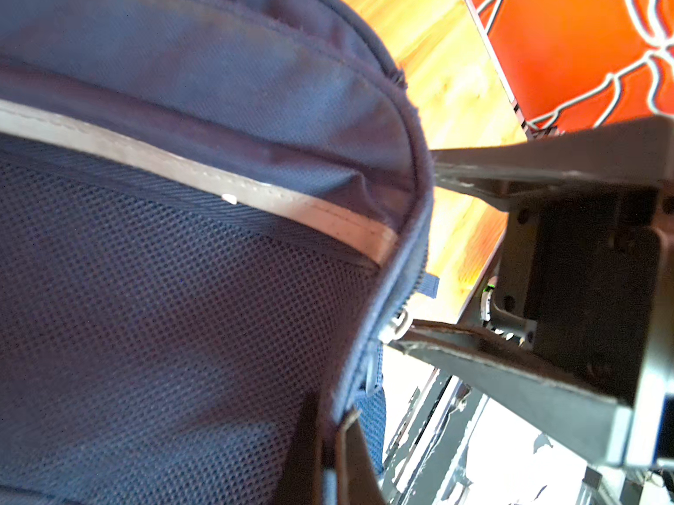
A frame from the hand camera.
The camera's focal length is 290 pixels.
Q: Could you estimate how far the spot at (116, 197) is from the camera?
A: around 8.7 cm
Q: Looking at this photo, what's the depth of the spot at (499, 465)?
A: around 45.6 cm
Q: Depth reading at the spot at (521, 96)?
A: around 50.7 cm
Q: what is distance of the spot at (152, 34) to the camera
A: around 7.9 cm
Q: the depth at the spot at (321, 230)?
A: around 8.8 cm
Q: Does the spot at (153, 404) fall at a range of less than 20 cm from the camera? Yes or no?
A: yes
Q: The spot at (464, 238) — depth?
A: around 39.0 cm
